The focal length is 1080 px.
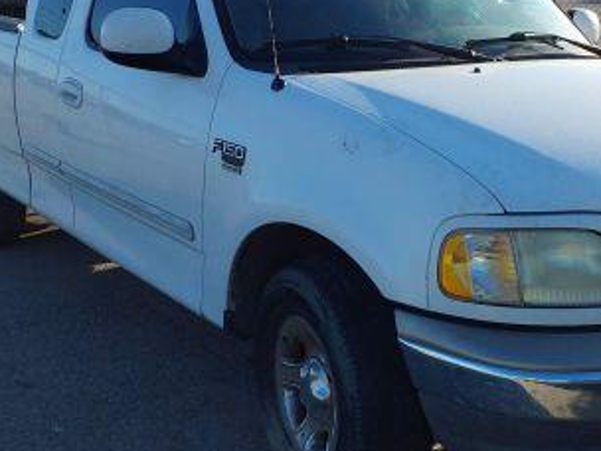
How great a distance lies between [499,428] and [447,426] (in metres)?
0.17

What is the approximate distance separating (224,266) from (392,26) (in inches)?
45.5

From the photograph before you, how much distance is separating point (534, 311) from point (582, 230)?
253mm

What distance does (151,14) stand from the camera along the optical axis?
3.94 meters

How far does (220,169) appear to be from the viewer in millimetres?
3842

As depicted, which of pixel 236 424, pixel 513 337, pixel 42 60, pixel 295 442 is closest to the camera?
pixel 513 337

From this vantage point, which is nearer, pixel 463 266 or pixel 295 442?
pixel 463 266

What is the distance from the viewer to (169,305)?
600 centimetres

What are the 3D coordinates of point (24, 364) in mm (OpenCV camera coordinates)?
(-1287, 654, 5108)

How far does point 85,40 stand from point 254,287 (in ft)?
5.49

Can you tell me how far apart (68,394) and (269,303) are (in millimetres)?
1490

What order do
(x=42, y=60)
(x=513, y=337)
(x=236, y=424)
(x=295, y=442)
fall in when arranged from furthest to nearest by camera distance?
(x=42, y=60)
(x=236, y=424)
(x=295, y=442)
(x=513, y=337)

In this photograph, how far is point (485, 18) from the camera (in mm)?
4476

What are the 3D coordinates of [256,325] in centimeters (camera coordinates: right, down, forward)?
(-16, 35, 382)

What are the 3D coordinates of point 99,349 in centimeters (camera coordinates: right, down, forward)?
(-98, 61, 532)

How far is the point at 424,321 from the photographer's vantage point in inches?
118

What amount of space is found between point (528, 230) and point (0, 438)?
245 centimetres

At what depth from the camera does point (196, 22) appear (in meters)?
4.18

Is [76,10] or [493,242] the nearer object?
[493,242]

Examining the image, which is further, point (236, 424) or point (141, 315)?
point (141, 315)

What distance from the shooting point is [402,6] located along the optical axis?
14.2ft

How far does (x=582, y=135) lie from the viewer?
10.4ft

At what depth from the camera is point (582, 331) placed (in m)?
2.89
